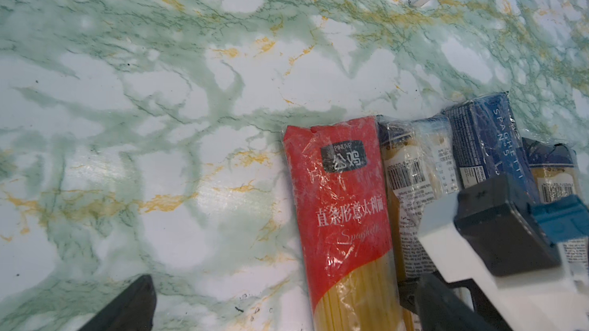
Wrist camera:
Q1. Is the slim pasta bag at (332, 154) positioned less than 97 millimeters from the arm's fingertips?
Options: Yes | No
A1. No

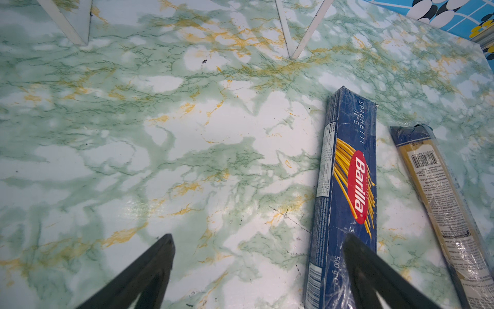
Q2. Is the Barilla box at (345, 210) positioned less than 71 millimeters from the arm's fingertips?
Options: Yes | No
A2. No

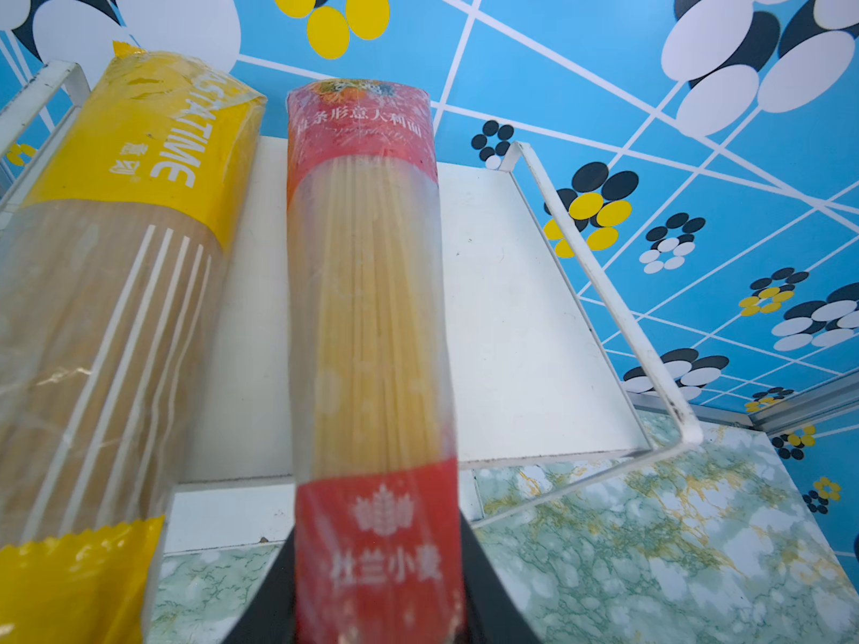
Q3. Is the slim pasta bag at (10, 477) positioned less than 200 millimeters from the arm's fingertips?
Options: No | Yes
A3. Yes

